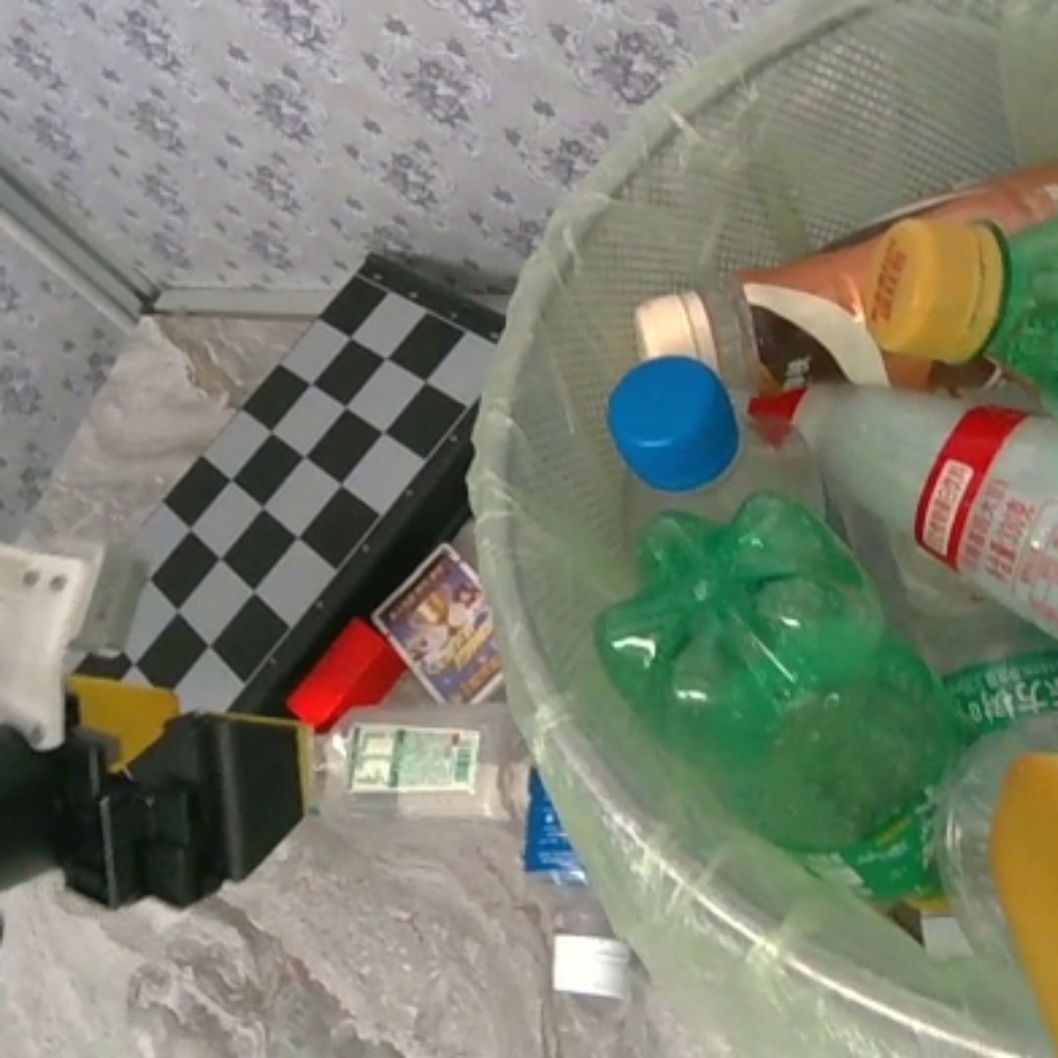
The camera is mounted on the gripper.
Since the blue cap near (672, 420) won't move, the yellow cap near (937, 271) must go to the left in the image to meet it.
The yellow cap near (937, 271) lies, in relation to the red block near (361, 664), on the right side of it in the image.
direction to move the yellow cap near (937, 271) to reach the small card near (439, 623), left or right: left
